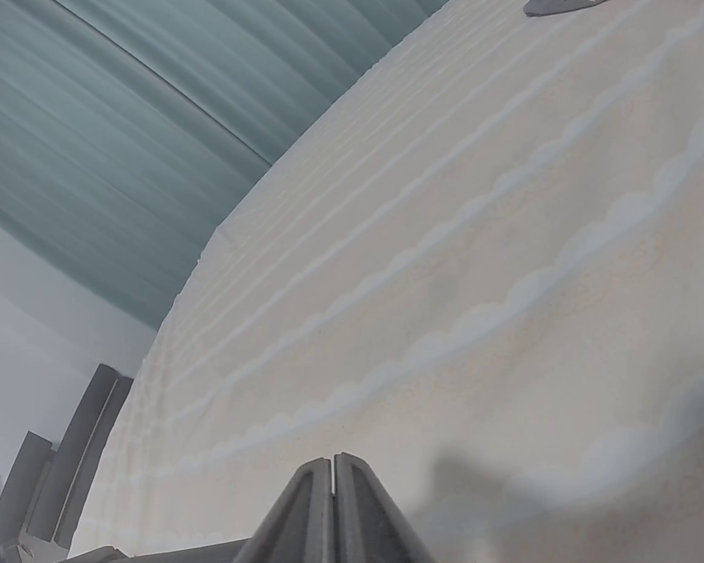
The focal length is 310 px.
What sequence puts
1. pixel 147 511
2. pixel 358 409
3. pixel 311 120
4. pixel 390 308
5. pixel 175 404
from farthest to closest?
pixel 311 120 > pixel 175 404 > pixel 147 511 > pixel 390 308 > pixel 358 409

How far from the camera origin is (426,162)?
26.4 cm

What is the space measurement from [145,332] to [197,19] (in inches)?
82.31

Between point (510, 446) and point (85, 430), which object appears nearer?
point (510, 446)

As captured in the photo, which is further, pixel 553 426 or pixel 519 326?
pixel 519 326

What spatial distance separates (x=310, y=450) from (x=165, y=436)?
29.0 centimetres

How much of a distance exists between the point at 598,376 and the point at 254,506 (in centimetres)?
19.2

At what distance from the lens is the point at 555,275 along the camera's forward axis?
0.123 m

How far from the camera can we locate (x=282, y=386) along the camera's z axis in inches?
8.64

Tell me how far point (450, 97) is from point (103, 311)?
2533 mm

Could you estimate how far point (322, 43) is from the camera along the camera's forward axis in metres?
1.152

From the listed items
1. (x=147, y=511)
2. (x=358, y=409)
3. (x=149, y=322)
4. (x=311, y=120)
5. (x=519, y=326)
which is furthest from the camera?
(x=149, y=322)

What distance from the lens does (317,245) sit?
32.9 centimetres

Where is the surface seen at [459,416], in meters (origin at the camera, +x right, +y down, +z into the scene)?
(0.044, 0.053, 0.117)

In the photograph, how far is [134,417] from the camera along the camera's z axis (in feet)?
1.635

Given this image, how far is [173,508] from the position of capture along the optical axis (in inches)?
8.65

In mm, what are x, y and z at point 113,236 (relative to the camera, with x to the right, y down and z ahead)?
(-1475, -300, 1633)

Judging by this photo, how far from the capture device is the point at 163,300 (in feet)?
6.450

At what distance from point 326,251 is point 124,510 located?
1.417 feet

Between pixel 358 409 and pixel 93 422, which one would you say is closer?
pixel 358 409

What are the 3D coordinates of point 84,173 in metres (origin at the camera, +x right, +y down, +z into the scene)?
(-1.485, -0.638, 1.359)

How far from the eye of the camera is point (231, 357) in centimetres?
32.4

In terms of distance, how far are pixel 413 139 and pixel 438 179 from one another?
4.30 inches
